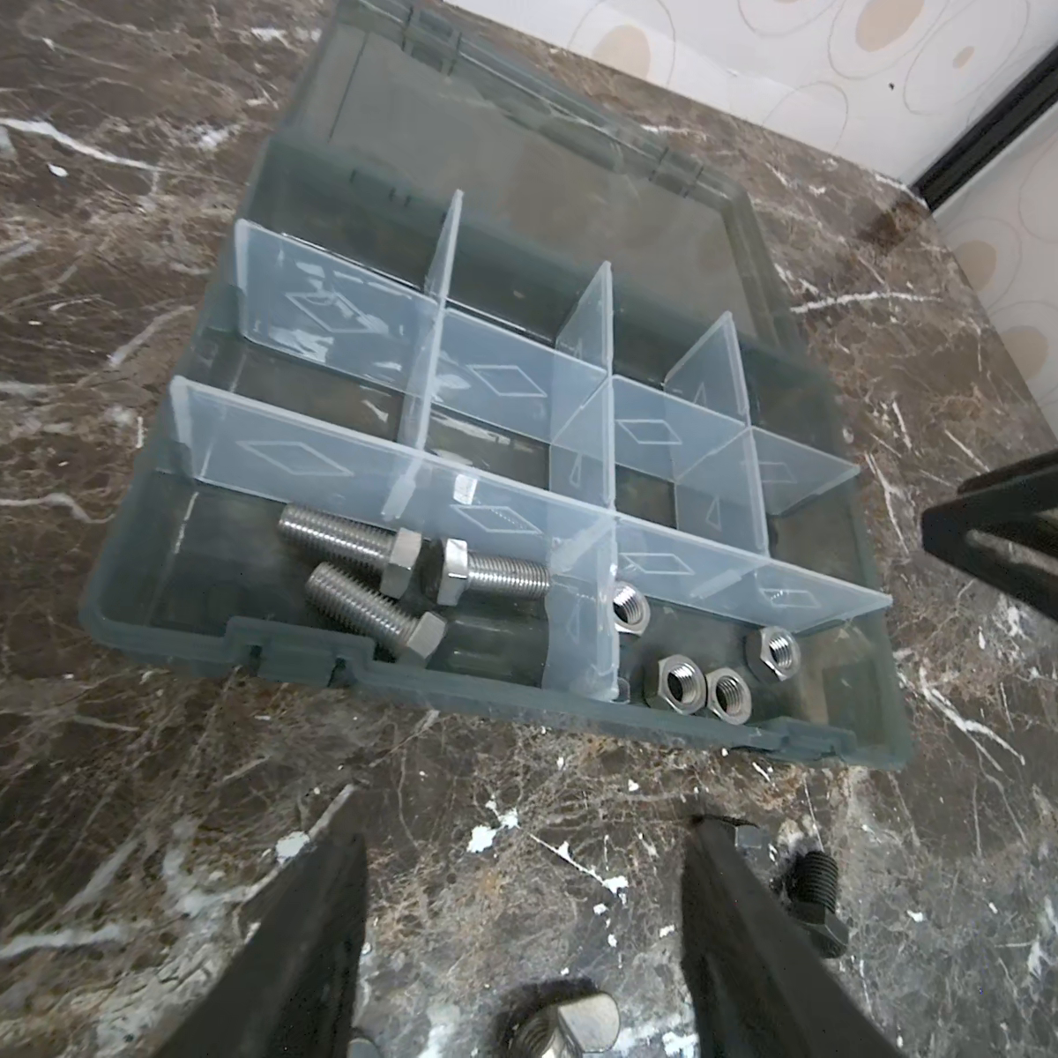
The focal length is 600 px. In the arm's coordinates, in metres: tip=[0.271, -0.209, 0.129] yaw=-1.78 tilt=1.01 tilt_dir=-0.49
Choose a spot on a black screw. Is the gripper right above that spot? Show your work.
Black screw: pixel (815, 893)
Going straight down, the gripper lands at: (365, 870)
Gap right in the picture ≈ 0.182 m
Gap up in the picture ≈ -0.009 m
Picture right, in the arm's axes = (cos(yaw), sin(yaw)) = (cos(-1.78), sin(-1.78)) = (-0.208, -0.978)
Picture up, in the arm's axes = (-sin(yaw), cos(yaw)) = (0.978, -0.208)
Move = gap right * picture right + gap up * picture up = 0.182 * (-0.208, -0.978) + (-0.009) * (0.978, -0.208) = (-0.047, -0.176) m
Goal = tip + move = (0.271, -0.209) + (-0.047, -0.176) = (0.224, -0.385) m
Distance to move = sqrt((-0.047)^2 + (-0.176)^2) = 0.182 m
Lined up (within 0.02 m)? 0.182 >= 0.02, so no
